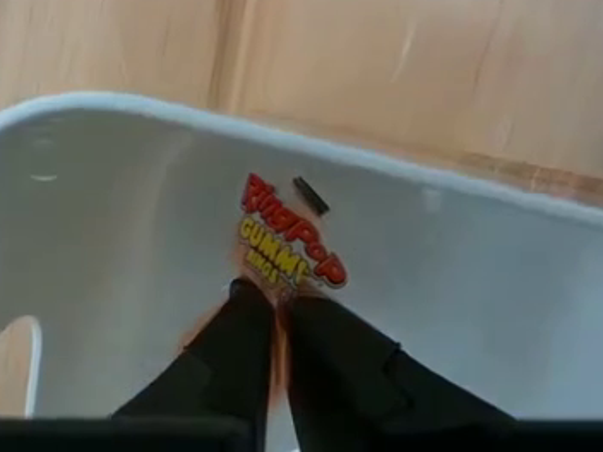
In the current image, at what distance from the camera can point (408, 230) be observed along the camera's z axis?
0.443ft

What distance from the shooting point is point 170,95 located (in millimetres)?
131

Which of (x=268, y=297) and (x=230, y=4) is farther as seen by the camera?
(x=230, y=4)

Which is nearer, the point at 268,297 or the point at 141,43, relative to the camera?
the point at 268,297

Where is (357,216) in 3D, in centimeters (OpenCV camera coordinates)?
(1.3, -0.2, 13.4)

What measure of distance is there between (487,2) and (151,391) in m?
0.108

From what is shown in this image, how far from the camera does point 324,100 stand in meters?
0.131

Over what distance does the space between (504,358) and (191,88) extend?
0.100 metres

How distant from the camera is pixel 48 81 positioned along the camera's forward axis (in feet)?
0.431

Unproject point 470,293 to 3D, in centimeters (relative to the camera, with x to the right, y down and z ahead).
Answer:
(3.9, 1.6, 13.9)

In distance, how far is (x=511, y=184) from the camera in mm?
134

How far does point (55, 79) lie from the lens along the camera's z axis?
131 mm

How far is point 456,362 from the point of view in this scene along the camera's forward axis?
144 millimetres

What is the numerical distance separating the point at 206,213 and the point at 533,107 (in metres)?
0.078

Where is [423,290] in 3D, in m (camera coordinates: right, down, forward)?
(0.029, 0.015, 0.139)

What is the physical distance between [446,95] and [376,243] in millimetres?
38

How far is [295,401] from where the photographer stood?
9.3cm

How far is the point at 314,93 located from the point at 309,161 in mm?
16

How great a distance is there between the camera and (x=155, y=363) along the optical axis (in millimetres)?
147

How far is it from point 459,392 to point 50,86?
0.383ft

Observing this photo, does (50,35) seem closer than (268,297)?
No
